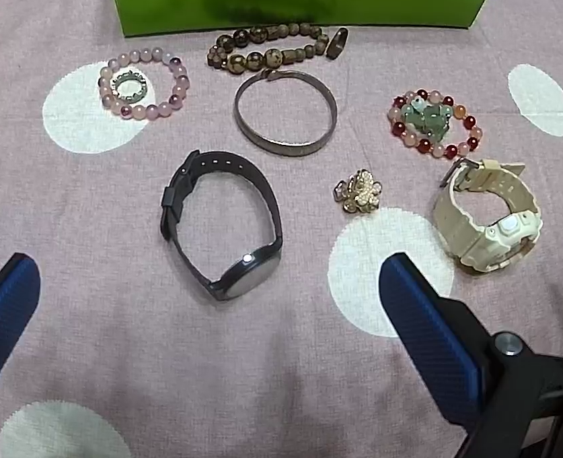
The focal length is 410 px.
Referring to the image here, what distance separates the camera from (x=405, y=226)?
22.6 cm

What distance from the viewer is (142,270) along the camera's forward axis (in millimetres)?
199

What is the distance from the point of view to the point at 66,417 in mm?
169

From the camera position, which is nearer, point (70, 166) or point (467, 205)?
point (70, 166)

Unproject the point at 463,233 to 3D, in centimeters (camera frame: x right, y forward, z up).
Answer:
(9.6, 20.4, -0.6)

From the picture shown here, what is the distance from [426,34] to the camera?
0.280 metres

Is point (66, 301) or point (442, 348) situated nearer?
point (442, 348)

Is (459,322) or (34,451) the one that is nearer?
(459,322)

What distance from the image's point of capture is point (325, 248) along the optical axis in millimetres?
216

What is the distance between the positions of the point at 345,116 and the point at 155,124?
11.4 cm

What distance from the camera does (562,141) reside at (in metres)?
0.266

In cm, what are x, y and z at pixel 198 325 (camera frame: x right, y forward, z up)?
(-3.8, 19.5, -4.8)

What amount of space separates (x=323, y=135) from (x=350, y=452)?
6.94 inches

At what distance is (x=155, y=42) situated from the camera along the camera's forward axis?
9.69 inches

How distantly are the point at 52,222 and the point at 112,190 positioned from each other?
0.038 m

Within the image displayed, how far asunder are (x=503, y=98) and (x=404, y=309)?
0.783 ft

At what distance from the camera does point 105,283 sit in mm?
194
